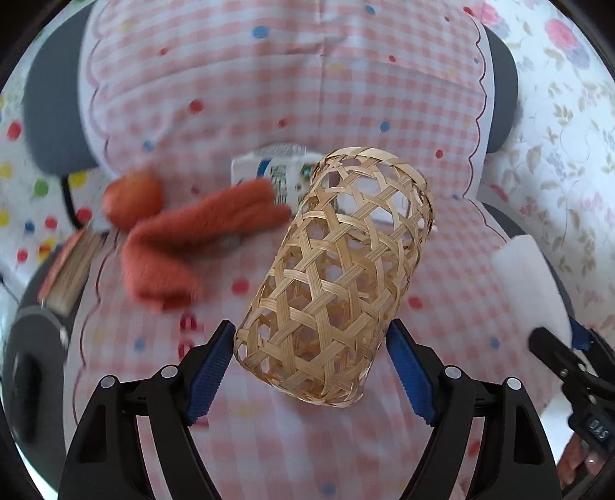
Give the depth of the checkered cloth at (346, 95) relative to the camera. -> 8.4 inches
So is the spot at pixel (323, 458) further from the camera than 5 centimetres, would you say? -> Yes
